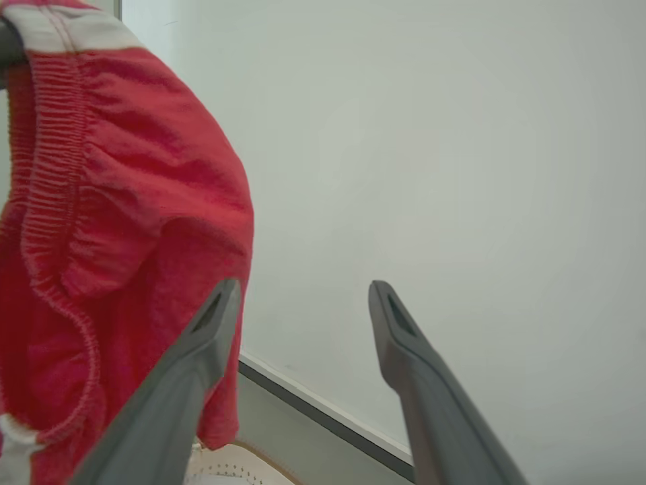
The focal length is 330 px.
Along the camera's viewing axis, the surface at 330,298 is 691 mm out.
Given the surface at 418,188 and the surface at 332,203, the farther one from the lens is the surface at 332,203.
Taking depth into account, the surface at 638,246 and the surface at 601,325 are 114 mm apart.
